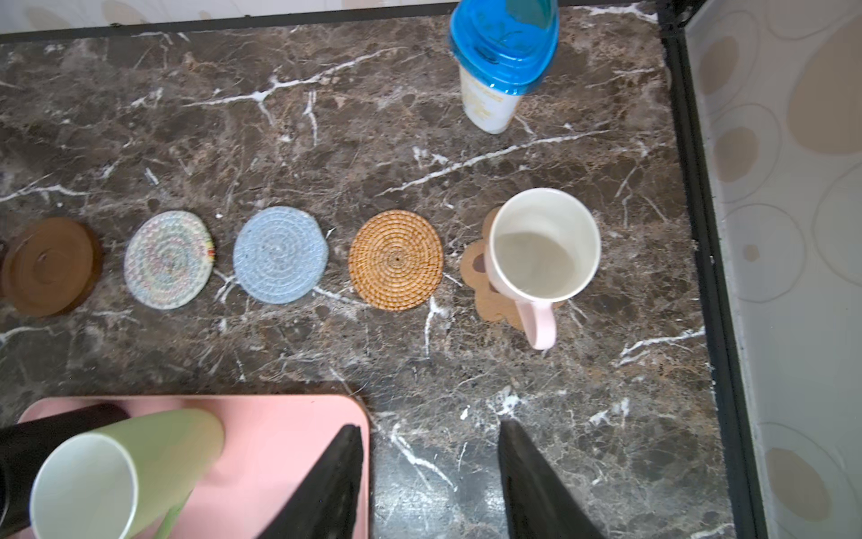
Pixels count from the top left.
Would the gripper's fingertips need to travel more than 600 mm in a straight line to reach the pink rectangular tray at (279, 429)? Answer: No.
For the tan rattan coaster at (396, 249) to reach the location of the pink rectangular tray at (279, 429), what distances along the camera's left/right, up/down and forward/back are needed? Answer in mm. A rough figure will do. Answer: 121 mm left, 177 mm down, 21 mm back.
